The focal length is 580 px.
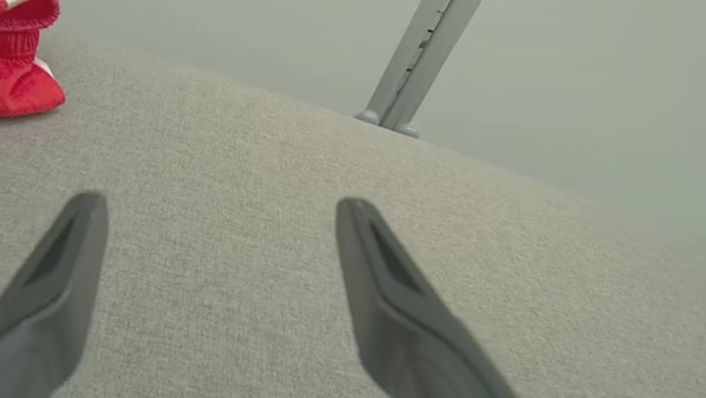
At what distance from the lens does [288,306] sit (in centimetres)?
28.9

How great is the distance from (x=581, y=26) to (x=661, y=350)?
63.2 cm

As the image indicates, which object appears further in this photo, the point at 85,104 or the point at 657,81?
the point at 657,81

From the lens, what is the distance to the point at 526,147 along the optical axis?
1.030m

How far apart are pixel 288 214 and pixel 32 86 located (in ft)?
0.571

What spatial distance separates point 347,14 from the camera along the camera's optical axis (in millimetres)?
860

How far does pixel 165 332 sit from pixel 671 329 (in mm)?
357

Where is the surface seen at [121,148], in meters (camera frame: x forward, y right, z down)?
(0.326, -0.137, -0.030)

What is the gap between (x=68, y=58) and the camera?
15.53 inches

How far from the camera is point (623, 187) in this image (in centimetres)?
109.3

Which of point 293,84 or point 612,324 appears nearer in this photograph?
point 612,324

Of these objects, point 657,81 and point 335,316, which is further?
point 657,81

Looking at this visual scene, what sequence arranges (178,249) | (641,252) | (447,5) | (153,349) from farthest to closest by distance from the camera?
(447,5), (641,252), (178,249), (153,349)

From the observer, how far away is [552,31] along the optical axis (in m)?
0.926

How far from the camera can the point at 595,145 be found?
104.1 centimetres

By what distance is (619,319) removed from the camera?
42.3 cm

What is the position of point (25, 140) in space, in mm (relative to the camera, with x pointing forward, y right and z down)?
(294, -183, -33)

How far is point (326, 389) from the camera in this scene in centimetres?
26.2

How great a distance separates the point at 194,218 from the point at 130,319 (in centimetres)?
8.2

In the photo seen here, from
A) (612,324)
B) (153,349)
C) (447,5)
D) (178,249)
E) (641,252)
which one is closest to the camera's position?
(153,349)

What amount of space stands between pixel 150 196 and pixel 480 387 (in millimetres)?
262

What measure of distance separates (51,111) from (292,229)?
0.550ft

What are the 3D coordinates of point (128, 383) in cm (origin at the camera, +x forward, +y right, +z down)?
(21.6, -8.7, 7.4)
